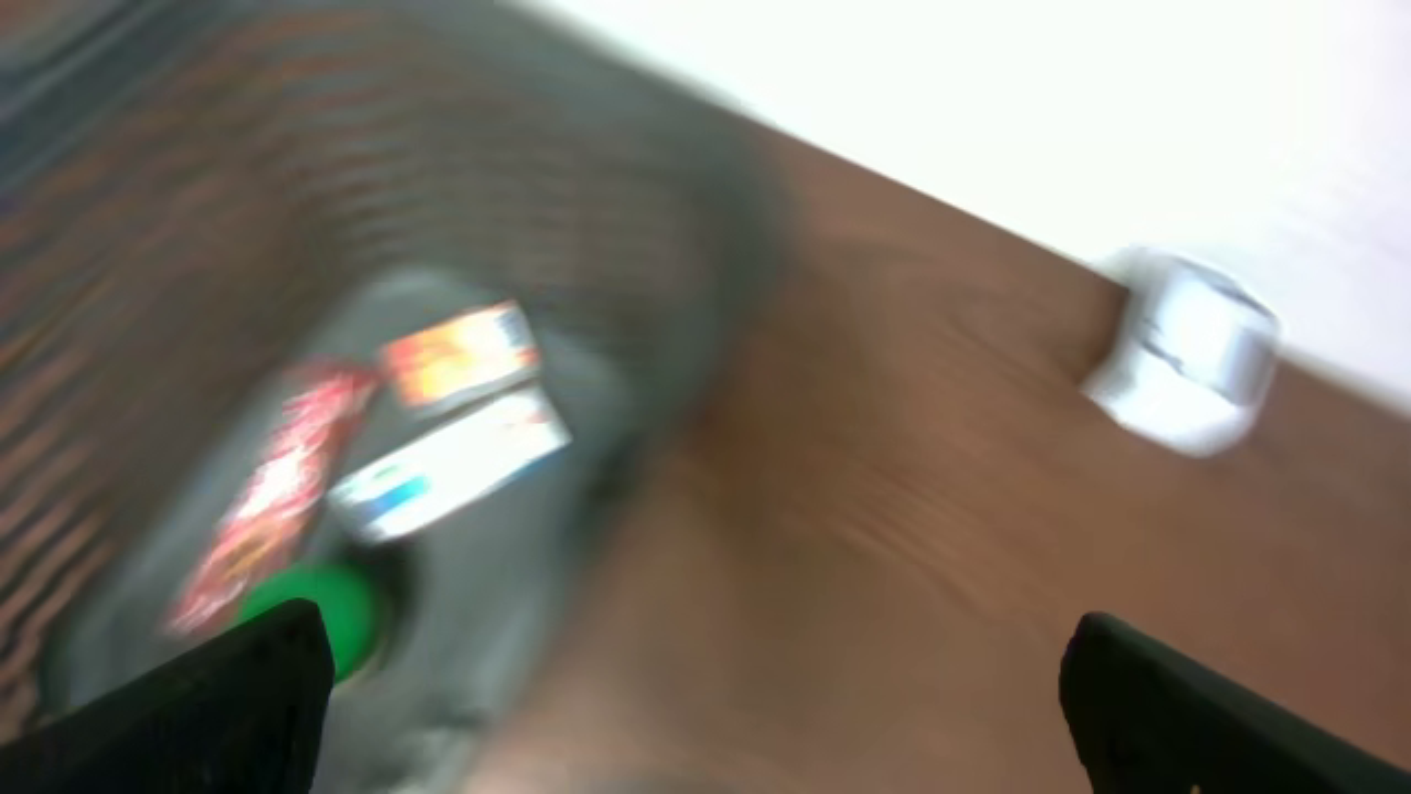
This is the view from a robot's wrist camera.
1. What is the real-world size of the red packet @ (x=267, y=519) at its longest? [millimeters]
184
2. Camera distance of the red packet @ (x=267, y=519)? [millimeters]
449
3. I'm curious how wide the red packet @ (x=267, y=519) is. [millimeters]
48
